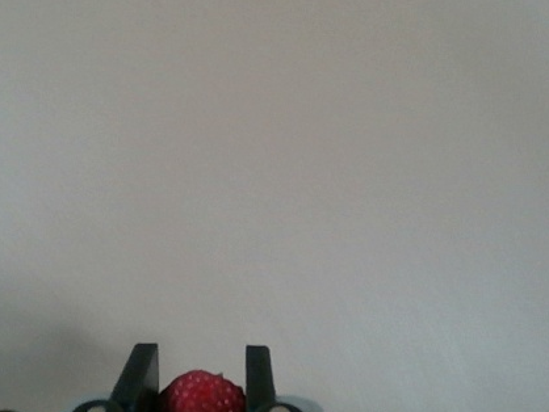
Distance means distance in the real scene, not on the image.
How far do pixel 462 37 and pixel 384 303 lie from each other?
6.61 inches

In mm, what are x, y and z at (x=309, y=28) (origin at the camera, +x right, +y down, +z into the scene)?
(20, -102, 293)

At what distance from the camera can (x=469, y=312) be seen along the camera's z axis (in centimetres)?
27.5

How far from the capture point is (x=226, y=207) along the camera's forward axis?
0.260 meters

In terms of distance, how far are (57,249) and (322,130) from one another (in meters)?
0.151

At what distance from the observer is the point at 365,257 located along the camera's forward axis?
270 mm

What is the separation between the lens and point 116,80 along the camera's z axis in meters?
0.262

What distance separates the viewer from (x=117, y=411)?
0.117 meters

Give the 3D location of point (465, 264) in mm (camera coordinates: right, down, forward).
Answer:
(102, 31, 281)

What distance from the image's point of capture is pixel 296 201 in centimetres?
26.9

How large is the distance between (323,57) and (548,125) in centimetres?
13.9

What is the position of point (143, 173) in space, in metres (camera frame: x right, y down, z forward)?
(-0.067, -0.016, 0.254)

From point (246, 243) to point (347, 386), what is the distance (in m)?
0.086

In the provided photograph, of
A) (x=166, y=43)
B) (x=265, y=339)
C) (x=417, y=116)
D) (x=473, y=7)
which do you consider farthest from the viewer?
(x=473, y=7)

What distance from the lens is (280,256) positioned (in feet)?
0.854

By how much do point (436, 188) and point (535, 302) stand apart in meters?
0.080

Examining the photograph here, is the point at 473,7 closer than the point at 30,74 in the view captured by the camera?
No

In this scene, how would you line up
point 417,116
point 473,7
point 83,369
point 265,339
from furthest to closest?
point 473,7 → point 417,116 → point 265,339 → point 83,369

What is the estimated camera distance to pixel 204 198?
10.18 inches

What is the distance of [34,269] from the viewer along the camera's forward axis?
0.767 ft

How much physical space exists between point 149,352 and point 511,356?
0.673 ft

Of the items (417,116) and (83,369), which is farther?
(417,116)
